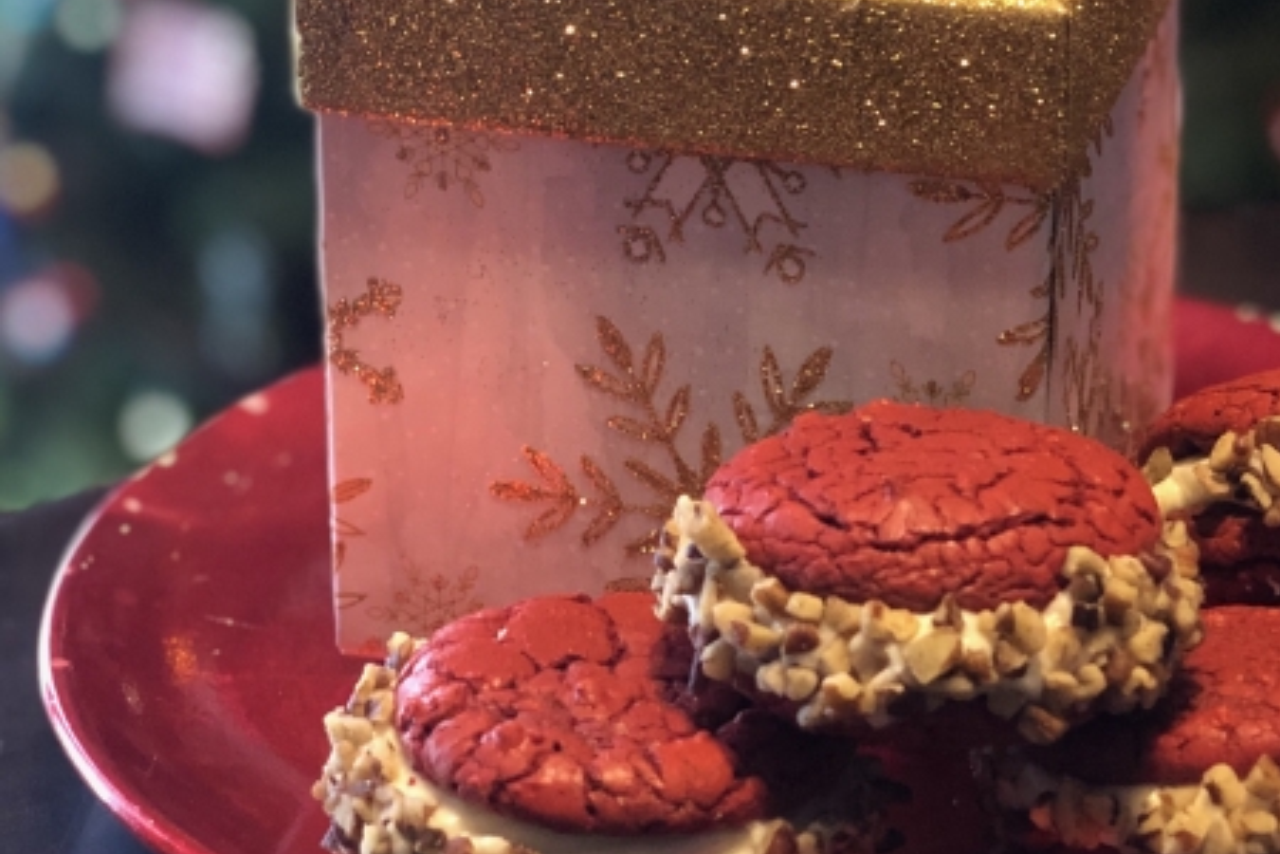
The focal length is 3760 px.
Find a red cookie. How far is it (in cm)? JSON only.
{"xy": [590, 784], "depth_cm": 45.8}
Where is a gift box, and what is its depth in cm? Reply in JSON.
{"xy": [709, 175], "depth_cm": 52.9}
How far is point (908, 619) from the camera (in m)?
0.454
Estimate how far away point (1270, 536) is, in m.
0.503
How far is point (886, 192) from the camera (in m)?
0.524
